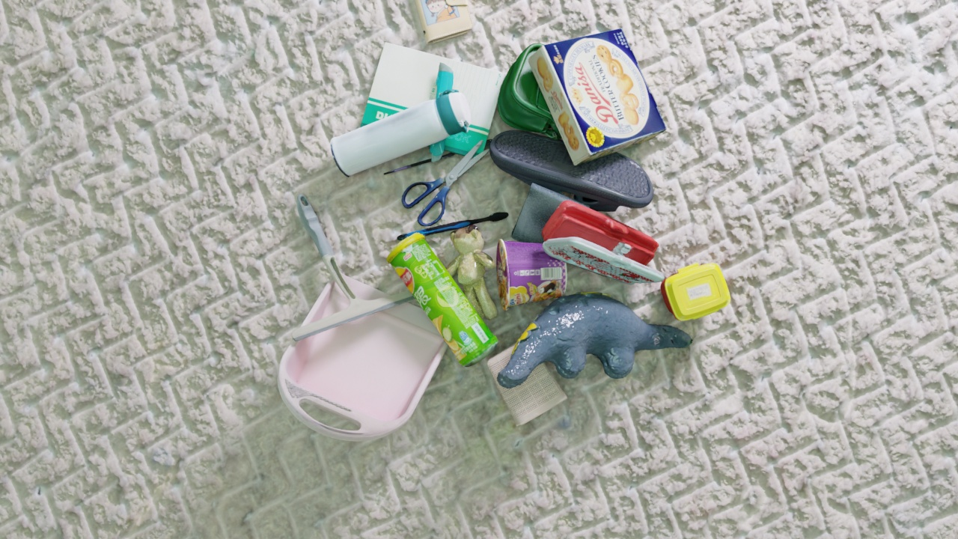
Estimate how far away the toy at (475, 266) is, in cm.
111.1
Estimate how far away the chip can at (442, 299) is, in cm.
108.3
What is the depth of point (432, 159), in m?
1.128
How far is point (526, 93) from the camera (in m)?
1.058
